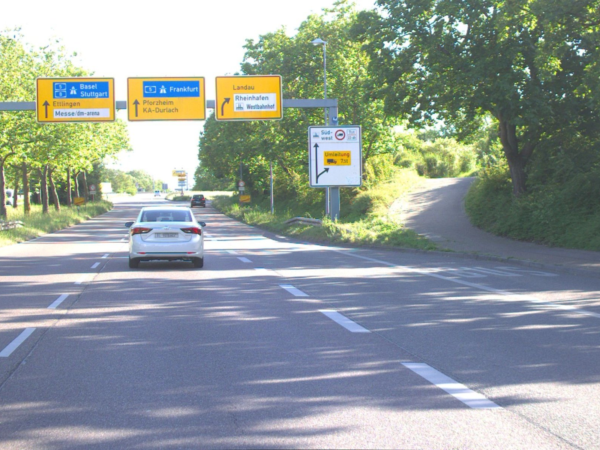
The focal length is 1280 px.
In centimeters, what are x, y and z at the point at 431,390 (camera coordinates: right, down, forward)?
(106, 133, 1039)

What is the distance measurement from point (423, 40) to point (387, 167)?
85.4ft

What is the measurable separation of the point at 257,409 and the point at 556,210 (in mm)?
30551

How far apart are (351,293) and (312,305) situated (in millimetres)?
2599

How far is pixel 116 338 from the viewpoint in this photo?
46.4ft

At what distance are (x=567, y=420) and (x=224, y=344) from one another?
5.23 meters

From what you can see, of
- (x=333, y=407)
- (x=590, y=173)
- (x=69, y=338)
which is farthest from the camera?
(x=590, y=173)

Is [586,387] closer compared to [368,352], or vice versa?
[586,387]

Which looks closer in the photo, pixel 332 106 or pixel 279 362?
pixel 279 362

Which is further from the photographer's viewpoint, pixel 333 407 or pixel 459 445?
pixel 333 407

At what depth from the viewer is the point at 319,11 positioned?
7591cm

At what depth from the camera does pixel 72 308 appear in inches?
698

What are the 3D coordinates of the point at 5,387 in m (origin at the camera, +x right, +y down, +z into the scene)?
(-2.37, 1.30, 10.38)

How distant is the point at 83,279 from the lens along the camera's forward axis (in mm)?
24357

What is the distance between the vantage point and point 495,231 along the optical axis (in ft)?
142

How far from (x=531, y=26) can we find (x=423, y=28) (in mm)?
3897

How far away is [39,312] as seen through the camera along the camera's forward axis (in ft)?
56.4

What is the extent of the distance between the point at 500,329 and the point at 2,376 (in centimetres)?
678

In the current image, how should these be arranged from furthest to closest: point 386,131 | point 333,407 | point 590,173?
point 386,131
point 590,173
point 333,407

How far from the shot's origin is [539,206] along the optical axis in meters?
41.5

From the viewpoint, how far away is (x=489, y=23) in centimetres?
4079

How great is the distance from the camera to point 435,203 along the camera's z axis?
5241 centimetres

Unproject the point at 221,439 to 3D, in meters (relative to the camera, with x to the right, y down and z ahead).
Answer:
(-0.50, 1.35, 8.17)
